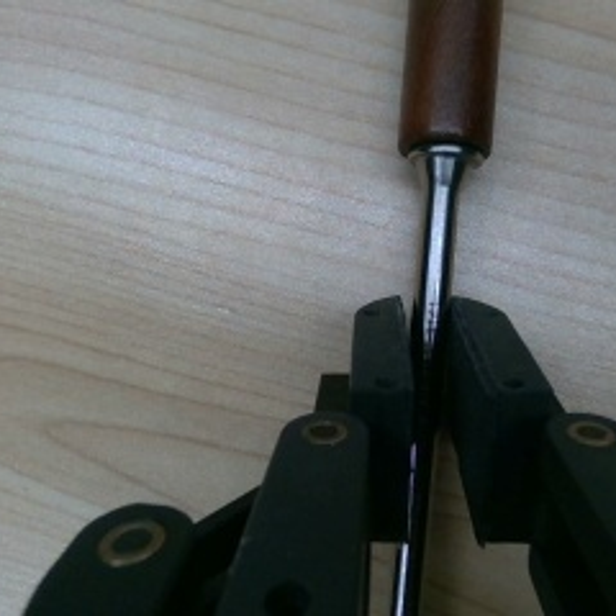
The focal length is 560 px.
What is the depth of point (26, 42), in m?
0.12
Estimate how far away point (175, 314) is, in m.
0.11
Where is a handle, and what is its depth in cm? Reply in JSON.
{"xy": [453, 32], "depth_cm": 8.4}
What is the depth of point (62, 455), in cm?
11.3
